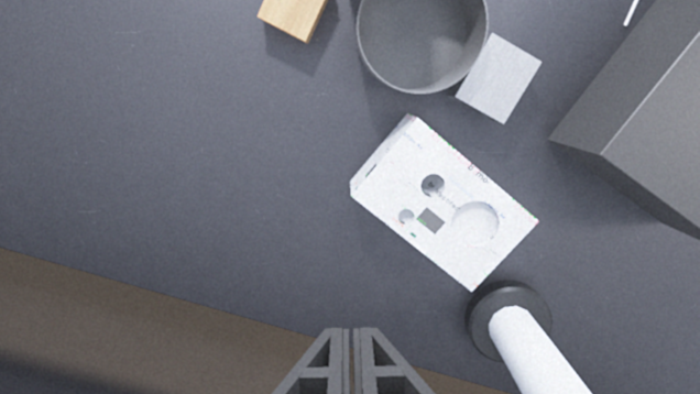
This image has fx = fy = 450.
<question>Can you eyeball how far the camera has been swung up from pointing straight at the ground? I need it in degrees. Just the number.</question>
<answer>15</answer>
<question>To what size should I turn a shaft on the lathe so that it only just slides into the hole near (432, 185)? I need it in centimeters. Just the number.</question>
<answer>2.2</answer>
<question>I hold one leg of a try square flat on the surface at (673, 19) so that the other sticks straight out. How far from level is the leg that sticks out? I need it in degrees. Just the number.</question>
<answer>0</answer>
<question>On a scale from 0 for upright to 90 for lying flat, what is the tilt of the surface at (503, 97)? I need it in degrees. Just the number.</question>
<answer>90</answer>
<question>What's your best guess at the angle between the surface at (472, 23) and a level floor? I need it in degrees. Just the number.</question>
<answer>89</answer>
